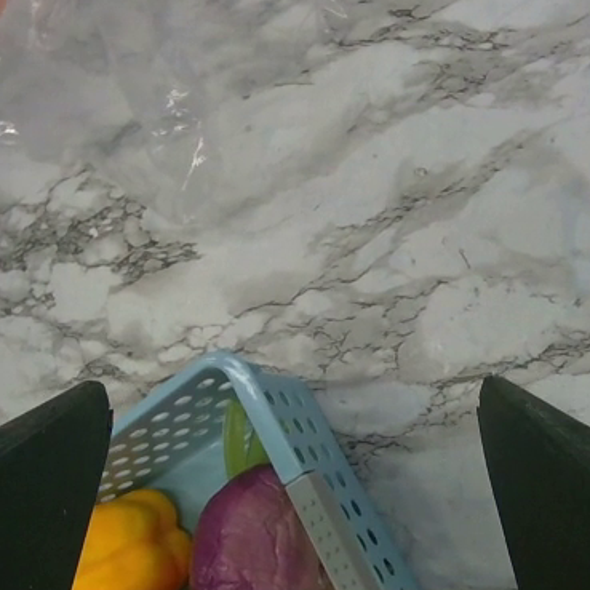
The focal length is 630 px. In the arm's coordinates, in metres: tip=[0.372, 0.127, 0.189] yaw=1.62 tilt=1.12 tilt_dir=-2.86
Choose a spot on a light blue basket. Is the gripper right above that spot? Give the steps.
Light blue basket: at (165, 446)
Where the gripper would land: (463, 410)
Offset right in the image ≈ -0.149 m
Offset up in the image ≈ -0.016 m
Image right, in the arm's axes = (cos(yaw), sin(yaw)) = (cos(1.62), sin(1.62)) = (-0.049, 0.999)
Image up, in the arm's axes = (-sin(yaw), cos(yaw)) = (-0.999, -0.049)
Move = offset right · image right + offset up · image up = -0.149 · (-0.049, 0.999) + (-0.016) · (-0.999, -0.049) = (0.023, -0.148) m
Goal = tip + move = (0.372, 0.127) + (0.023, -0.148) = (0.395, -0.021) m
Distance to move = √(0.023² + (-0.148)²) = 0.150 m
Lined up (within 0.02 m)? 0.150 ≥ 0.02, so no
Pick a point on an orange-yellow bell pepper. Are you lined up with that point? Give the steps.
Orange-yellow bell pepper: at (133, 562)
Where the gripper would land: (463, 410)
Offset right in the image ≈ -0.155 m
Offset up in the image ≈ -0.071 m
Image right, in the arm's axes = (cos(yaw), sin(yaw)) = (cos(1.62), sin(1.62)) = (-0.049, 0.999)
Image up, in the arm's axes = (-sin(yaw), cos(yaw)) = (-0.999, -0.049)
Move = offset right · image right + offset up · image up = -0.155 · (-0.049, 0.999) + (-0.071) · (-0.999, -0.049) = (0.079, -0.151) m
Goal = tip + move = (0.372, 0.127) + (0.079, -0.151) = (0.451, -0.024) m
Distance to move = √(0.079² + (-0.151)²) = 0.170 m
Lined up (within 0.02 m)? 0.170 ≥ 0.02, so no
